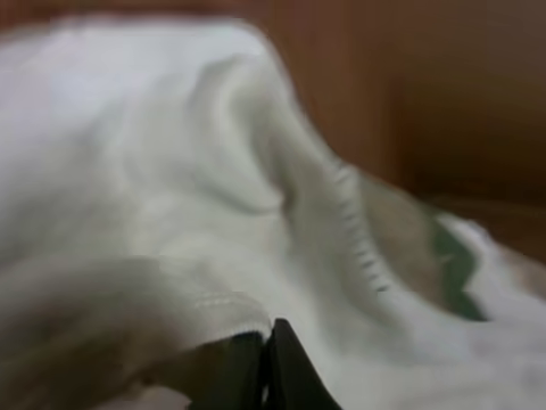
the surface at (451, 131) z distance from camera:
0.63m
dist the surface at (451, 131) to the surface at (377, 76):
0.25m
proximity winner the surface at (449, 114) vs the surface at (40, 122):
the surface at (40, 122)
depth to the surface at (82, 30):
0.12m
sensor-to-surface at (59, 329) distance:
0.11m
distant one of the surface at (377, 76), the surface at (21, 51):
the surface at (377, 76)
